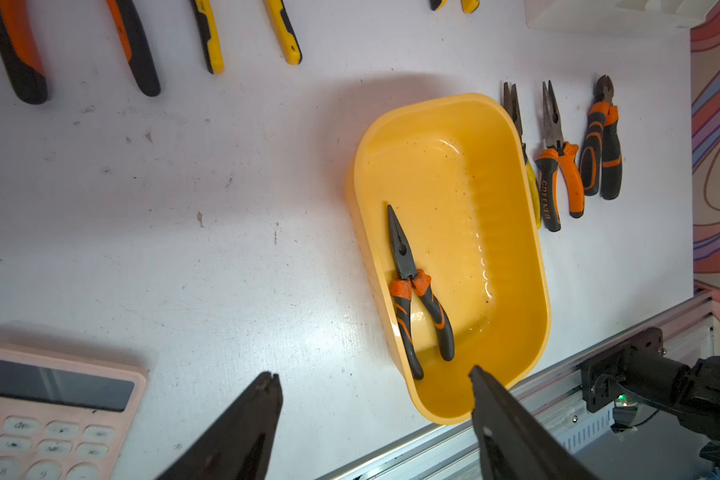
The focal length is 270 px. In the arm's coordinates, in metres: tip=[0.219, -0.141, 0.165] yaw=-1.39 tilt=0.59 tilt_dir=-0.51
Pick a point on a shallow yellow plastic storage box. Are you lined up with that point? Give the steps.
Shallow yellow plastic storage box: pixel (439, 159)
Spot straight below the gripper: (302, 293)
Gap right in the image ≈ 0.138 m
Gap up in the image ≈ 0.120 m
Image right, in the arm's axes = (cos(yaw), sin(yaw)) = (cos(-1.39), sin(-1.39)) = (0.180, -0.984)
Image up, in the arm's axes = (-sin(yaw), cos(yaw)) = (0.984, 0.180)
Move = gap right × image right + gap up × image up = 0.138 × (0.180, -0.984) + 0.120 × (0.984, 0.180) = (0.143, -0.114) m
New position = tip + move = (0.219, -0.141) + (0.143, -0.114) = (0.362, -0.255) m
Length of the move = √(0.143² + (-0.114)²) = 0.183 m
Lined up (within 0.02 m)? 0.183 ≥ 0.02, so no
